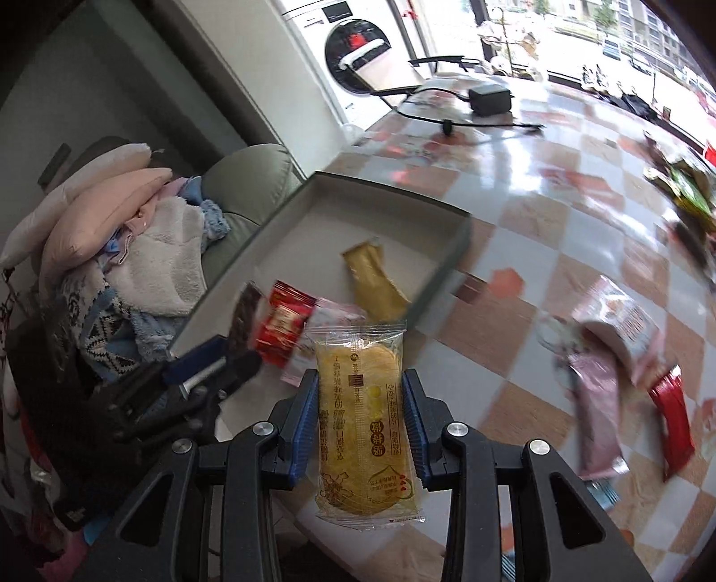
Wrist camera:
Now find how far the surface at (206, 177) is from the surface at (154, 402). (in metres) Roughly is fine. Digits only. 0.81
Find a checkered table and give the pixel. (537, 224)
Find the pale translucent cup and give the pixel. Can't see any pale translucent cup
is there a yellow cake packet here Yes
